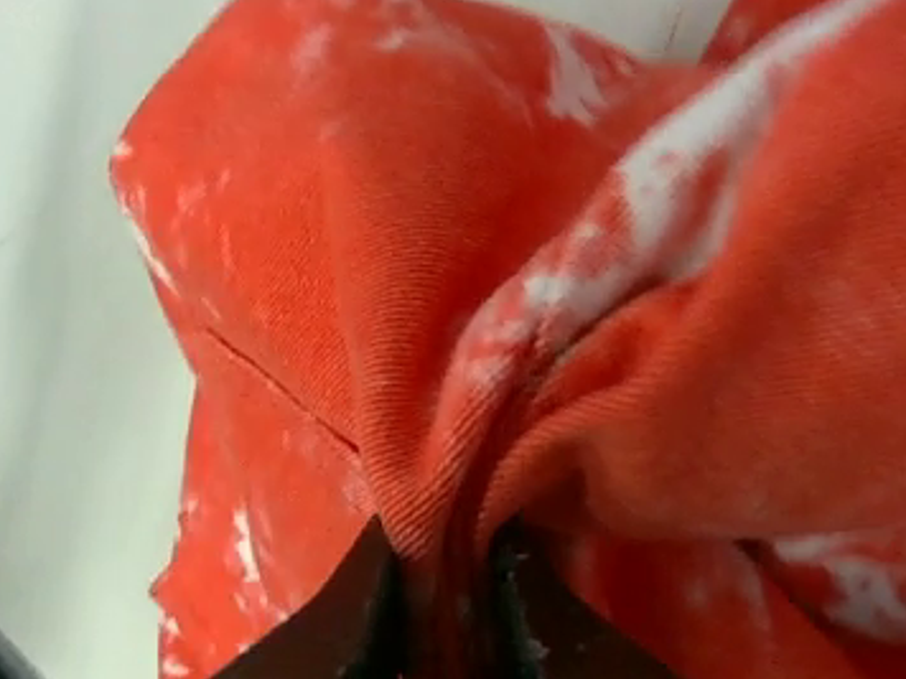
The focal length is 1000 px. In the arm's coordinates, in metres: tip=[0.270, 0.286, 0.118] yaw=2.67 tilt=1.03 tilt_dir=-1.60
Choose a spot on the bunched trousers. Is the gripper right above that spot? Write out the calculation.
Bunched trousers: at (871, 298)
Where the gripper would land: (710, 495)
Error right in the image ≈ 0.060 m
Error up in the image ≈ 0.033 m
Image right, in the arm's axes = (cos(yaw), sin(yaw)) = (cos(2.67), sin(2.67)) = (-0.891, 0.454)
Image up, in the arm's axes = (-sin(yaw), cos(yaw)) = (-0.454, -0.891)
Move = error right · image right + error up · image up = 0.060 · (-0.891, 0.454) + 0.033 · (-0.454, -0.891) = (-0.068, -0.002) m
Target = tip + move = (0.270, 0.286) + (-0.068, -0.002) = (0.202, 0.284) m
Distance to move = √((-0.068)² + (-0.002)²) = 0.068 m
Lined up (within 0.02 m)? 0.068 ≥ 0.02, so no
